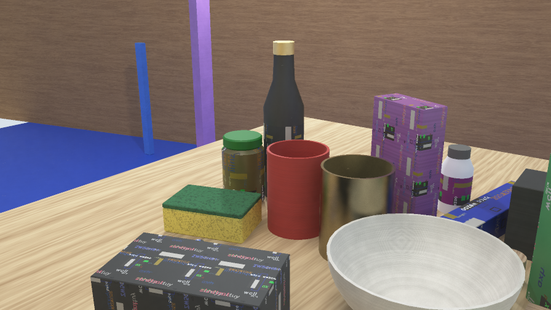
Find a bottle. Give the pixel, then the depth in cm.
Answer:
(455, 178), 70.1 cm

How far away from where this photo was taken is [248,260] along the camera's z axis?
47.2cm

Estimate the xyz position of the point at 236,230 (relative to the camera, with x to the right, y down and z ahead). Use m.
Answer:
(-0.048, 0.094, 0.636)

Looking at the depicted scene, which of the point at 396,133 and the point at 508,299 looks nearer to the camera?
the point at 508,299

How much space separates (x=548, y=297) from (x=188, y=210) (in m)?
0.408

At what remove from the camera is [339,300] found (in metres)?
0.527

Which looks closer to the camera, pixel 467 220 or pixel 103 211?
pixel 467 220

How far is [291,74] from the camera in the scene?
726 mm

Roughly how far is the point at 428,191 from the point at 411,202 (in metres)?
0.025

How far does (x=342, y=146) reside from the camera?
1028 millimetres

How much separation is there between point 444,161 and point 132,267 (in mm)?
455

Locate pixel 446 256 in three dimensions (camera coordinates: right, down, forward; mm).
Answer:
(183, 108, 550)

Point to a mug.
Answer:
[294, 187]

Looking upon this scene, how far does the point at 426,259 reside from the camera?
0.557 meters

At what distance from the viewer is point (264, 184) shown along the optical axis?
0.784 meters

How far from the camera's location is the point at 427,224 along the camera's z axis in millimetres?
562

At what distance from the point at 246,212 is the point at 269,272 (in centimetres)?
19.4

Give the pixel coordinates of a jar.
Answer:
(243,162)

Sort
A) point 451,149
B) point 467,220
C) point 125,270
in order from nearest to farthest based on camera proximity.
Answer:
point 125,270, point 467,220, point 451,149

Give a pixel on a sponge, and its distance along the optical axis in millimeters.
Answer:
(213, 213), 639 millimeters

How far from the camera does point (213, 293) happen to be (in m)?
0.423
